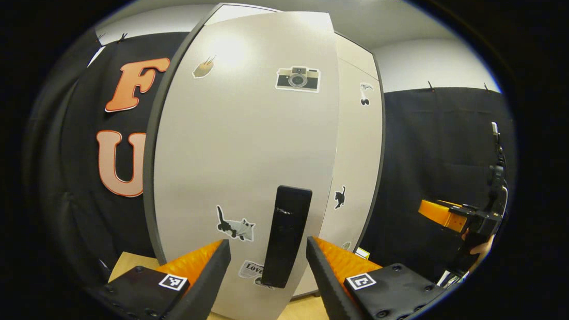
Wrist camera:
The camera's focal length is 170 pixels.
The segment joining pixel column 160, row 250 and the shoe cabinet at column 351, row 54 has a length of 70cm.
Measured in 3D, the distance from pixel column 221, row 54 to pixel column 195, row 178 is 21cm.
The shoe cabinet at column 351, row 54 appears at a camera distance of 35cm.
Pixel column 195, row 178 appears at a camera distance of 19cm.
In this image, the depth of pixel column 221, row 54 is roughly 19cm.
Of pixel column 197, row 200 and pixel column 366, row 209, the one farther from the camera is pixel column 366, row 209.
